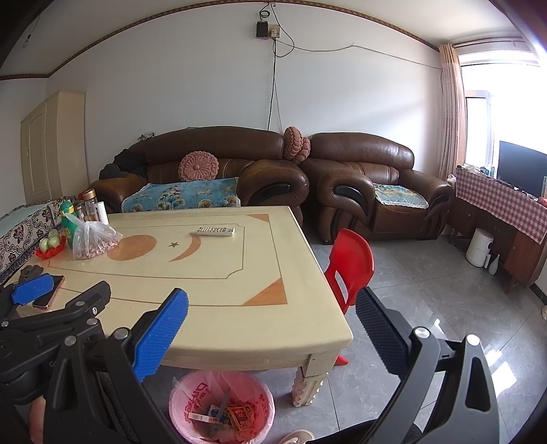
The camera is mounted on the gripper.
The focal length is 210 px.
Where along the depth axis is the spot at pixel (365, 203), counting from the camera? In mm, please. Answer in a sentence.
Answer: The camera is separated from the spot at pixel (365, 203) by 1546 millimeters.
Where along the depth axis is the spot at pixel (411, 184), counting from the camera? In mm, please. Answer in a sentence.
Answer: The camera is separated from the spot at pixel (411, 184) by 1844 millimeters.
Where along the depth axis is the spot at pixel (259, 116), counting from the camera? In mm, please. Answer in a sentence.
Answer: The camera is separated from the spot at pixel (259, 116) by 2025 millimeters.
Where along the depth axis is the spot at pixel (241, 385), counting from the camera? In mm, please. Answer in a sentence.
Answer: The camera is separated from the spot at pixel (241, 385) by 483 millimeters.
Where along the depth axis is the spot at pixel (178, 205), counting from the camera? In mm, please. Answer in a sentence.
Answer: The camera is separated from the spot at pixel (178, 205) by 1393 millimeters.
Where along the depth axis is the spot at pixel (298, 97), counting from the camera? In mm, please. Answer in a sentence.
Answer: The camera is separated from the spot at pixel (298, 97) by 1960 millimeters.
